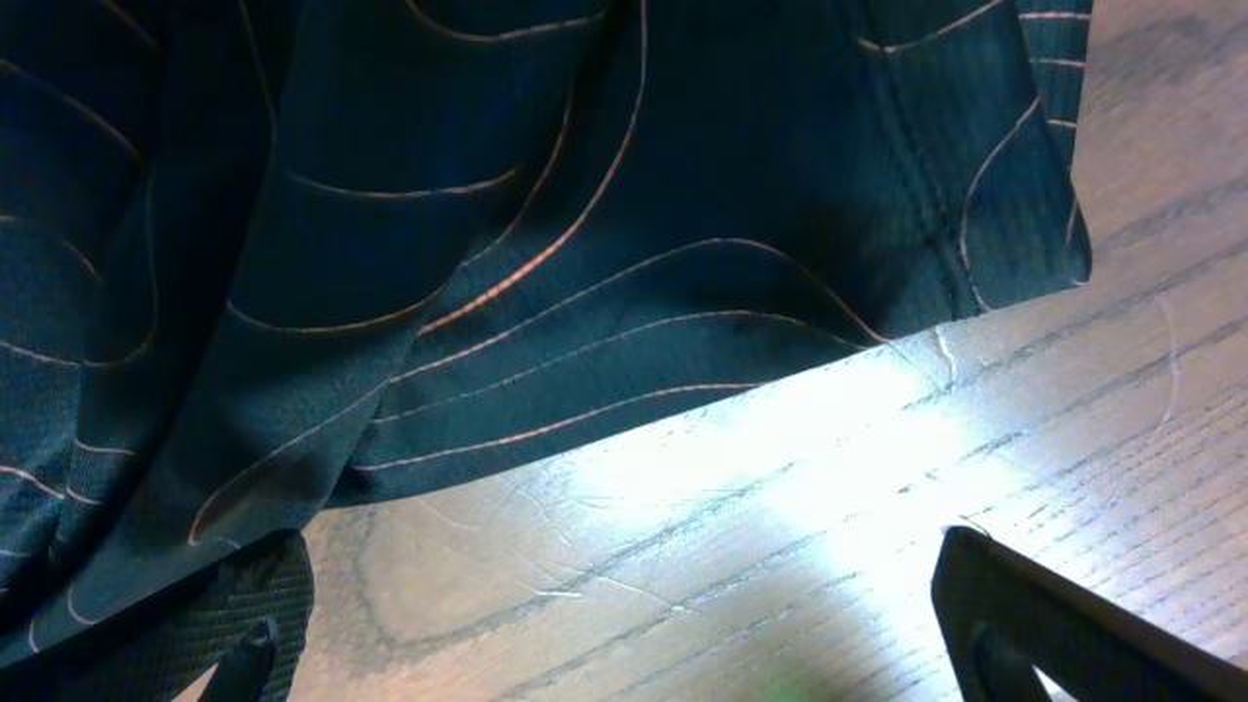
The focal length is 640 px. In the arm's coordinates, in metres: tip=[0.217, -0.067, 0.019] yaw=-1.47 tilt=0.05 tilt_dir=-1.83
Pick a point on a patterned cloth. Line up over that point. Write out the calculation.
Patterned cloth: pixel (422, 234)
Spot straight below the gripper: (611, 451)
Offset right in the image ≈ -0.025 m
Offset up in the image ≈ 0.050 m
Image right, in the arm's axes = (cos(yaw), sin(yaw)) = (cos(-1.47), sin(-1.47)) = (0.101, -0.995)
Image up, in the arm's axes = (-sin(yaw), cos(yaw)) = (0.995, 0.101)
Move = offset right × image right + offset up × image up = -0.025 × (0.101, -0.995) + 0.050 × (0.995, 0.101) = (0.047, 0.030) m
Target = tip + move = (0.217, -0.067) + (0.047, 0.030) = (0.264, -0.037) m
Length of the move = √(0.047² + 0.030²) = 0.056 m
Already lined up (within 0.02 m)? 0.056 ≥ 0.02, so no
